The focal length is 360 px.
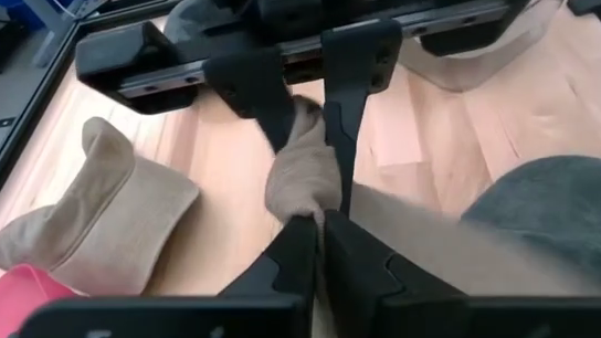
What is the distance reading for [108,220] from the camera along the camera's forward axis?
0.324 meters

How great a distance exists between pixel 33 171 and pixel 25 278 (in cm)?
22.2

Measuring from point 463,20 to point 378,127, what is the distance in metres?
0.235

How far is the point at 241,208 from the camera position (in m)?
0.357

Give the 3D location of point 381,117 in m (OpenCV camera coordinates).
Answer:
(0.086, -0.054, 0.381)

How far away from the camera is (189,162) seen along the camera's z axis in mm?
406

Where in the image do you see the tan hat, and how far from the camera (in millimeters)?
(304, 189), 117 millimeters

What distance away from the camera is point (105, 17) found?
0.628m

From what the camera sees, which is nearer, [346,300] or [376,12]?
[346,300]

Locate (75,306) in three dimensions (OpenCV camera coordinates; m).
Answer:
(-0.022, 0.013, 0.034)

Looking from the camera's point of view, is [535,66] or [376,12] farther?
[535,66]

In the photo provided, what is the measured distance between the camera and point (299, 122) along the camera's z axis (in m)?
0.146

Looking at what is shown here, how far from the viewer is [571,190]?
27.2 cm

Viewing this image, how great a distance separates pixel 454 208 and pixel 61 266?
36.4 centimetres

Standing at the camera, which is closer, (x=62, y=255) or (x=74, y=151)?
(x=62, y=255)

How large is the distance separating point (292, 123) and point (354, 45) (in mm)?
38

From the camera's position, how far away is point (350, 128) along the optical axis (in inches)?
5.75

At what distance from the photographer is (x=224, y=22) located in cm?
14.6
